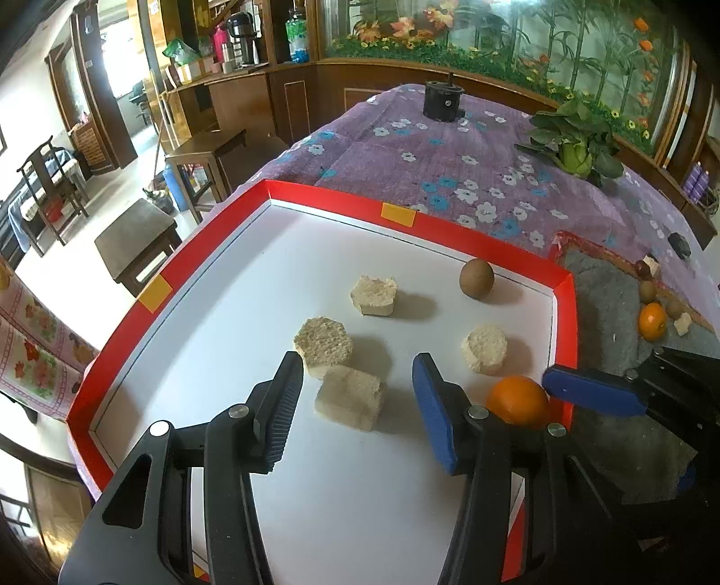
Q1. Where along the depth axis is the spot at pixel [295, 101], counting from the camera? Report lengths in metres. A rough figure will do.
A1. 1.11

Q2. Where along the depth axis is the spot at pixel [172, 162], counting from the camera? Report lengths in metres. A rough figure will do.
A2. 1.05

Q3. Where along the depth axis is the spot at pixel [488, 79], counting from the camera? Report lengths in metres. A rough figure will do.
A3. 0.81

